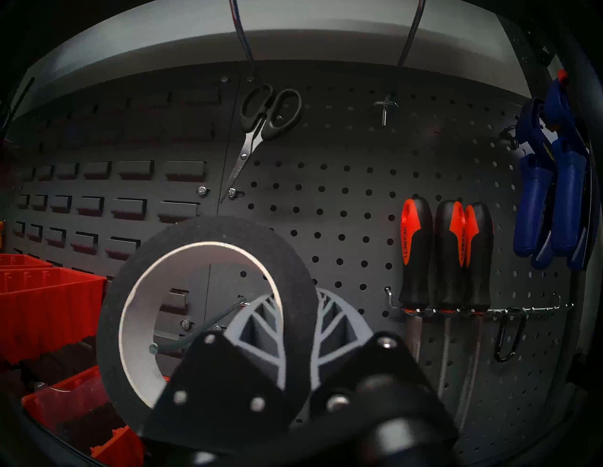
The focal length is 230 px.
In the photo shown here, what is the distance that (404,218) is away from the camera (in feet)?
0.71

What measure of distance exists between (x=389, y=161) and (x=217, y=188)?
0.643ft

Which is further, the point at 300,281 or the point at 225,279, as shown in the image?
the point at 225,279

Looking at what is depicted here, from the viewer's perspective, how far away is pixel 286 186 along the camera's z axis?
0.827 feet

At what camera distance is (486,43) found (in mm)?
370

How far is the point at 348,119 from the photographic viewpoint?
25.5cm

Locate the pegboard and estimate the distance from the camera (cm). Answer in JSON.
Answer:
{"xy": [342, 195], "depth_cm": 24.6}

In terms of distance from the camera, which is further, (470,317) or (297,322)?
(470,317)

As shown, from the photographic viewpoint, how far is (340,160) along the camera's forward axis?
9.86 inches

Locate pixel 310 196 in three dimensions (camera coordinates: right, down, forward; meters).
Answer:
(0.014, -0.038, 0.248)

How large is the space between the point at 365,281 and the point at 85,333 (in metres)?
0.33

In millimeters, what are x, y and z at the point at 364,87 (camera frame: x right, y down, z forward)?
(81, -173, 259)

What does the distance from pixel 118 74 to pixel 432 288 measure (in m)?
0.73

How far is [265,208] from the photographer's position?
9.89 inches

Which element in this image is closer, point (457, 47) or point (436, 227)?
point (436, 227)

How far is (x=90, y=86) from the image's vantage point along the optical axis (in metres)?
0.30

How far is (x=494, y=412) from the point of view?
0.20 metres

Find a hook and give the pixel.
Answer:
(210, 321)

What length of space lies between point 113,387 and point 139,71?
60.9 centimetres
